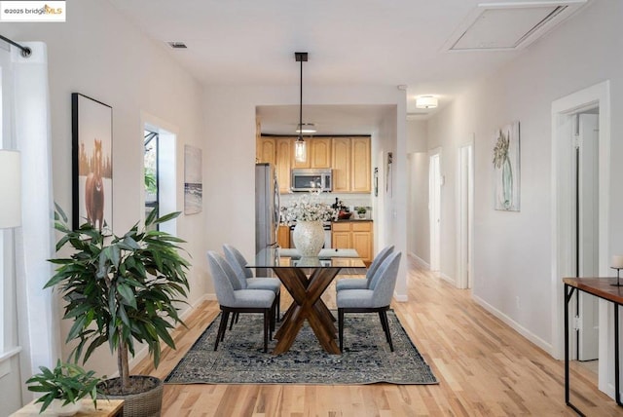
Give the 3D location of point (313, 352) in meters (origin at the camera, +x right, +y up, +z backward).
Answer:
(0.02, -1.19, -4.29)

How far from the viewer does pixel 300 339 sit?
4645 millimetres

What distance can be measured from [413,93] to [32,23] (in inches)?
194

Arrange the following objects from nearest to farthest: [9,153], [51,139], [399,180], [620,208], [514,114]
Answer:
[9,153], [51,139], [620,208], [514,114], [399,180]

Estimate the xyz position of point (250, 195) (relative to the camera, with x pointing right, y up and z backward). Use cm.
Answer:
(-76, 16, -643)

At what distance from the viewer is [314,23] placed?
4004 millimetres

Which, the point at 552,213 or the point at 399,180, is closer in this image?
the point at 552,213

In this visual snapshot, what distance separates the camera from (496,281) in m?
5.64

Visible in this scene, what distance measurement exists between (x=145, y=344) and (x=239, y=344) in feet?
2.59

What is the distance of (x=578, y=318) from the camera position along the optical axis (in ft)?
13.4

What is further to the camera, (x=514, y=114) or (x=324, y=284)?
(x=514, y=114)

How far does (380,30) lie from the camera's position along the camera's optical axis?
4176 mm

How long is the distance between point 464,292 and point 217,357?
13.2 ft

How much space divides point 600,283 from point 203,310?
4161 millimetres

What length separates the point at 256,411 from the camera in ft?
10.3

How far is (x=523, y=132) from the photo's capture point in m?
4.89

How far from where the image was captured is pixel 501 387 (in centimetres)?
352

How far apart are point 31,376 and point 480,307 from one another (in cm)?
495

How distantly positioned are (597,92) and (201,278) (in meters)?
4.60

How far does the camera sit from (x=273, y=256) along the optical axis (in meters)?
4.77

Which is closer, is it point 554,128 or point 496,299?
point 554,128

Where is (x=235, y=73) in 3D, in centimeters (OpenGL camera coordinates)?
(-84, 148, -567)

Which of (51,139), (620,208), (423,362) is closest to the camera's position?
(51,139)
